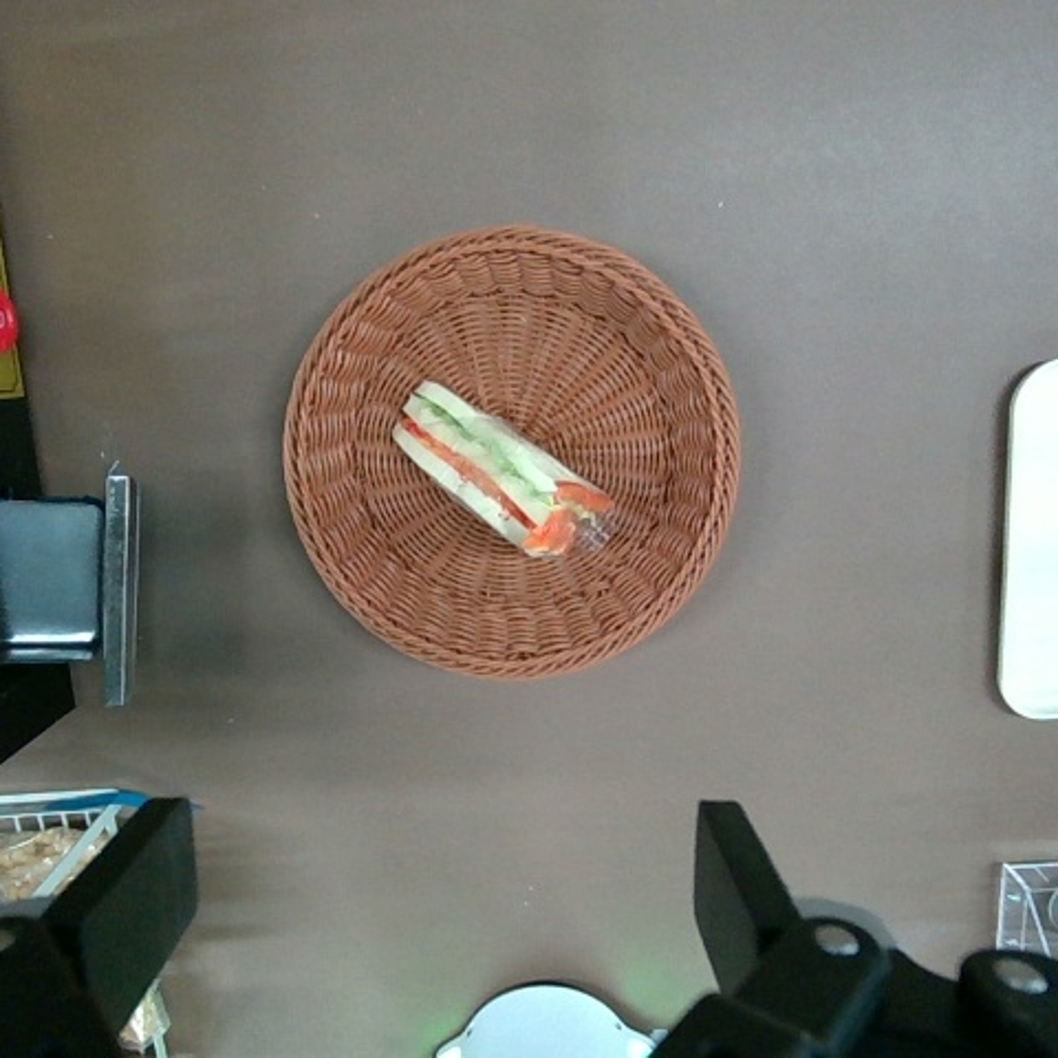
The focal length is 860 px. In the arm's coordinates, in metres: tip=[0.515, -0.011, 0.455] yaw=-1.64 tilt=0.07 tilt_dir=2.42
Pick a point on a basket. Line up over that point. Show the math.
Basket: at (536, 320)
Where the gripper would land: (514, 504)
Error right in the picture ≈ 0.012 m
Error up in the picture ≈ 0.104 m
Picture right, in the arm's axes = (cos(yaw), sin(yaw)) = (cos(-1.64), sin(-1.64)) = (-0.069, -0.998)
Picture up, in the arm's axes = (-sin(yaw), cos(yaw)) = (0.998, -0.069)
Move = error right · picture right + error up · picture up = 0.012 · (-0.069, -0.998) + 0.104 · (0.998, -0.069) = (0.103, -0.019) m
Goal = tip + move = (0.515, -0.011) + (0.103, -0.019) = (0.618, -0.030) m
Length of the move = √(0.103² + (-0.019)²) = 0.105 m
Already lined up (within 0.02 m)? 0.105 ≥ 0.02, so no
